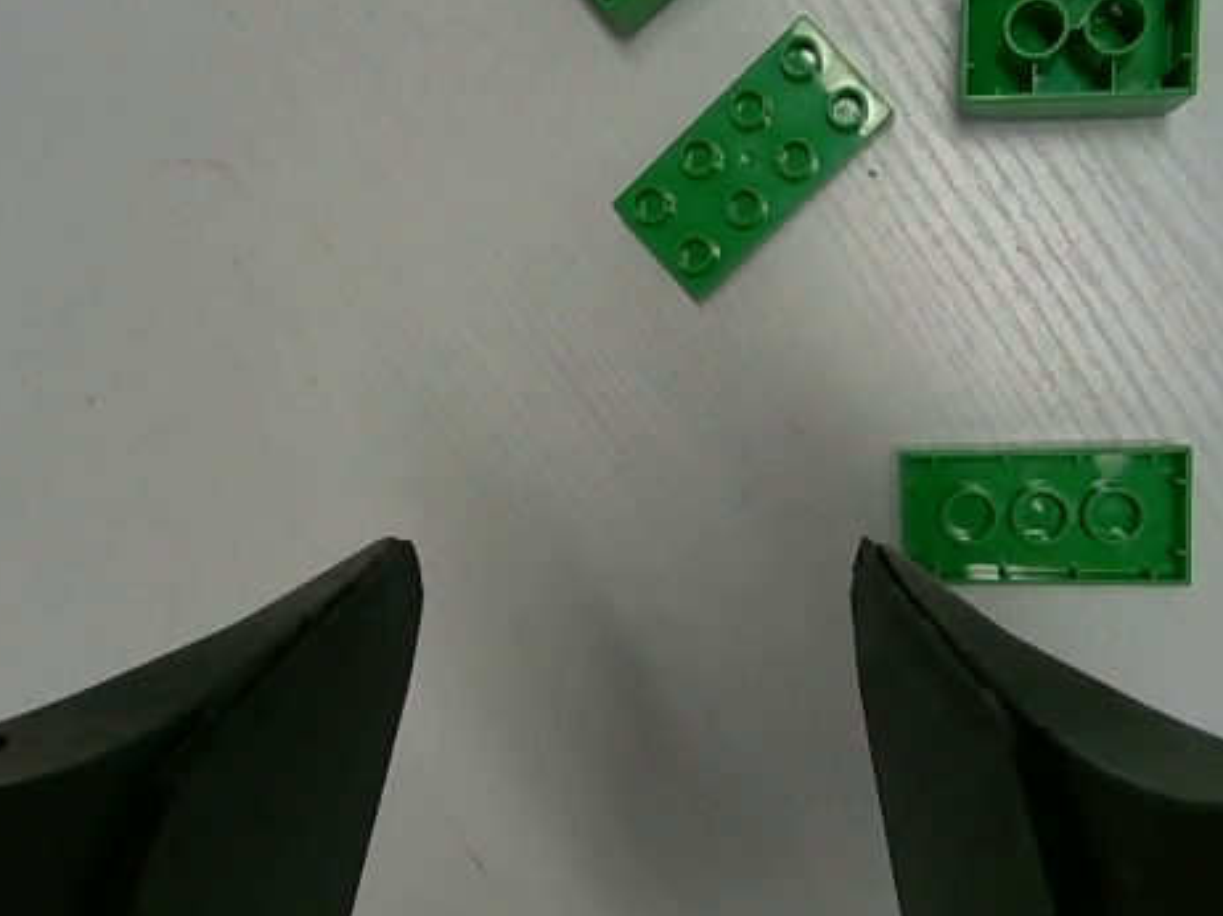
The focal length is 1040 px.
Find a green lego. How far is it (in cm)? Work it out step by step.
Pixel: (1076, 30)
Endpoints: (962, 32), (1198, 25)
Apparent size = sqrt((1198 - 962)**2 + (32 - 25)**2) = 236 px
Actual size ~ 4.7 cm
Distance = focal length * actual size / apparent size = 1040 * 4.7 / 236 = 20.7 cm
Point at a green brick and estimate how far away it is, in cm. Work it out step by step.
Pixel: (798, 115)
Endpoints: (651, 254), (851, 64)
Apparent size = sqrt((851 - 651)**2 + (254 - 64)**2) = 276 px
Actual size ~ 6.3 cm
Distance = focal length * actual size / apparent size = 1040 * 6.3 / 276 = 23.7 cm
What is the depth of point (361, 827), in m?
0.123
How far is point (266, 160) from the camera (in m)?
0.280
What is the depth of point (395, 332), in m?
0.277
